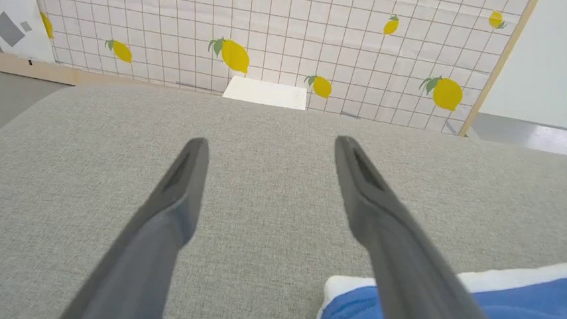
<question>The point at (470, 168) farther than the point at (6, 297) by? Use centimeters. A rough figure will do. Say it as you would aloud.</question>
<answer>eighteen centimetres</answer>
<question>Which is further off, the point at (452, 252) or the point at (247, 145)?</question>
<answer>the point at (247, 145)</answer>
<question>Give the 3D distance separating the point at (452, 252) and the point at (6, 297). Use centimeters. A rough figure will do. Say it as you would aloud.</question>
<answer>thirty-two centimetres</answer>
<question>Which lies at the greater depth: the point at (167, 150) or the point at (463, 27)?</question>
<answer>the point at (463, 27)</answer>
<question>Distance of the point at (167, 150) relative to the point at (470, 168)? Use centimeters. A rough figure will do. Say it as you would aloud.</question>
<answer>thirty-three centimetres</answer>
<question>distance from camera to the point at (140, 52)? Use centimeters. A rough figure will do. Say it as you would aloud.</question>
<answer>ninety centimetres</answer>
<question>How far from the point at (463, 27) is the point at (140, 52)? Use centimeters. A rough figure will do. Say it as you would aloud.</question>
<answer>eighty-seven centimetres</answer>
